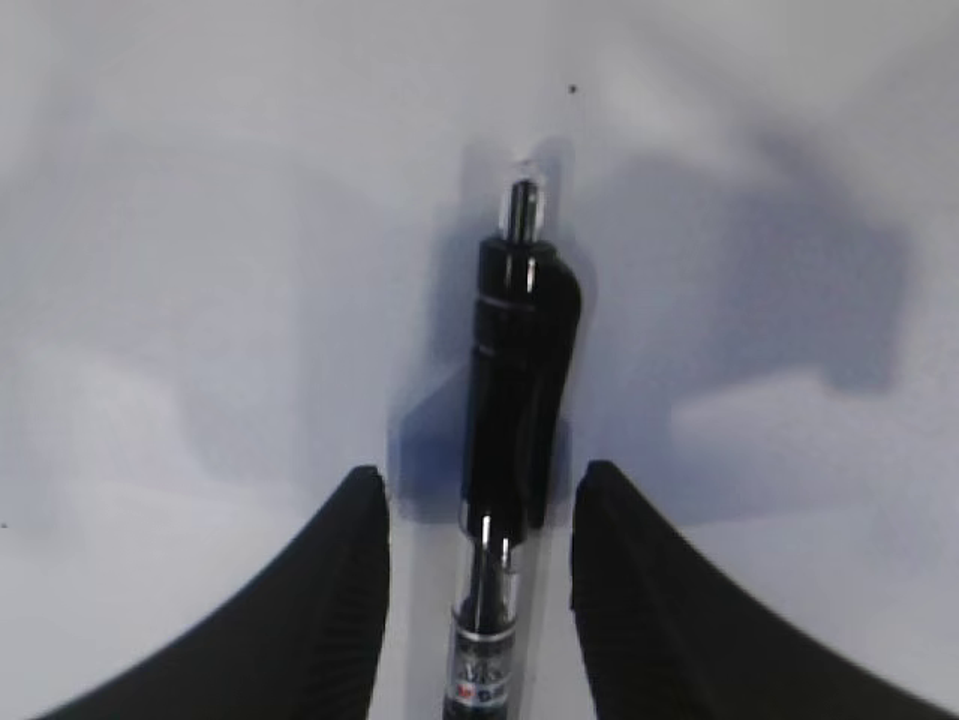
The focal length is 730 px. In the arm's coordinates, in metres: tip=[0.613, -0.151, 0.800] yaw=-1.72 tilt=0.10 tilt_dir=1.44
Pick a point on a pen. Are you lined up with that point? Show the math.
Pen: pixel (510, 435)
Spot straight below the gripper: (475, 485)
Offset right in the picture ~ 0.006 m
Offset up in the picture ~ 0.012 m
Picture right, in the arm's axes = (cos(yaw), sin(yaw)) = (cos(-1.72), sin(-1.72)) = (-0.149, -0.989)
Picture up, in the arm's axes = (-sin(yaw), cos(yaw)) = (0.989, -0.149)
Move = offset right * picture right + offset up * picture up = 0.006 * (-0.149, -0.989) + 0.012 * (0.989, -0.149) = (0.011, -0.008) m
Goal = tip + move = (0.613, -0.151) + (0.011, -0.008) = (0.624, -0.159) m
Distance to move = sqrt(0.011**2 + (-0.008)**2) = 0.014 m
Lined up (within 0.02 m)? 0.014 < 0.02, so yes
